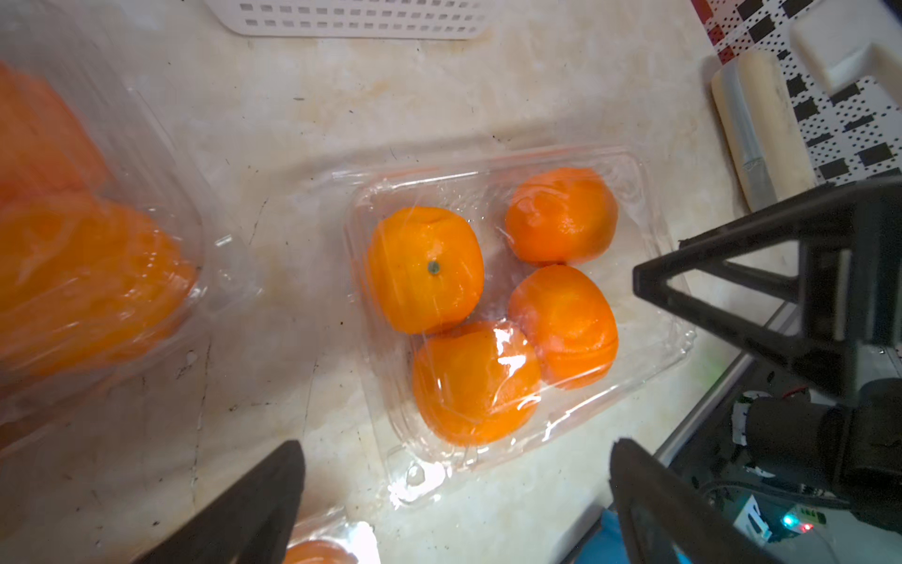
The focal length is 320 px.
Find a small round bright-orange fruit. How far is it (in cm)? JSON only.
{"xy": [562, 212], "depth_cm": 20.2}
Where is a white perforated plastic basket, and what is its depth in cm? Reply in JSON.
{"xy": [299, 18], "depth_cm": 22.5}
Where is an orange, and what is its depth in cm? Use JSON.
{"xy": [559, 308], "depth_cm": 18.9}
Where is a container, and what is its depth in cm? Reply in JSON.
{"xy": [471, 189], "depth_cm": 25.4}
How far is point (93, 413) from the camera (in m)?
0.16
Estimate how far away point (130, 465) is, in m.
0.16
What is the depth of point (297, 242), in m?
0.21
